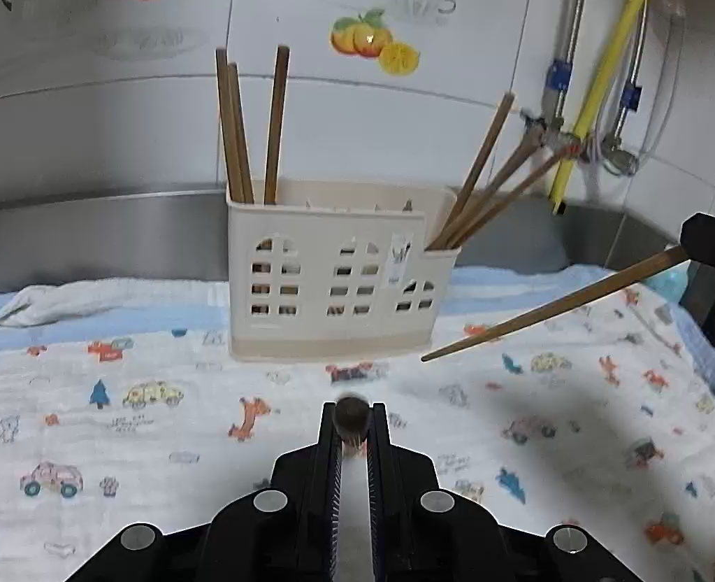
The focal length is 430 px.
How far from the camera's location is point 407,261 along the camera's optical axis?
0.347 meters

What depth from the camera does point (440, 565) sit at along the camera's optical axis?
0.219 feet

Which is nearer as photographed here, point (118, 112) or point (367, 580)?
point (367, 580)

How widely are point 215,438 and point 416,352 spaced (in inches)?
8.02

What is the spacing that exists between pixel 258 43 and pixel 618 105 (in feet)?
1.608

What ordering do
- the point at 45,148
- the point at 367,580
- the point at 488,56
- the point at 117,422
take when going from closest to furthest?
the point at 367,580
the point at 117,422
the point at 45,148
the point at 488,56

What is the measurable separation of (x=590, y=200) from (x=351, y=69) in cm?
44.5

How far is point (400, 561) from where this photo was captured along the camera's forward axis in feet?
0.221

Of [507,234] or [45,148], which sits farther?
[507,234]

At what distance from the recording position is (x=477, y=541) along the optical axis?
67mm

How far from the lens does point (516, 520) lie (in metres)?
0.257

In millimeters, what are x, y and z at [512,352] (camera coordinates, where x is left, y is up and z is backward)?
(-163, -63, -429)

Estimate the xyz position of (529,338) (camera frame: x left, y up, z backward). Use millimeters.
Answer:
(-193, -52, -456)

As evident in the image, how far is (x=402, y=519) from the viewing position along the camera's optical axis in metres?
0.077

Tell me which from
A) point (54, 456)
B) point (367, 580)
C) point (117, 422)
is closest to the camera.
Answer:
point (367, 580)

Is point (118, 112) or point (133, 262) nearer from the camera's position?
point (118, 112)

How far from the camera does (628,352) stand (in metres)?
0.459

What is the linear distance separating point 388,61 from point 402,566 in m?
0.443

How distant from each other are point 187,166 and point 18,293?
21.6 cm

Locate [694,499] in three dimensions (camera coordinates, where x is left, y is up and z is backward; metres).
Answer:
(-0.310, -0.187, -0.269)

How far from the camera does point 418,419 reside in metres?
0.333

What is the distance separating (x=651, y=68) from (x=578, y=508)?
2.174 ft

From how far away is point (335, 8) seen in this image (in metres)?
0.353
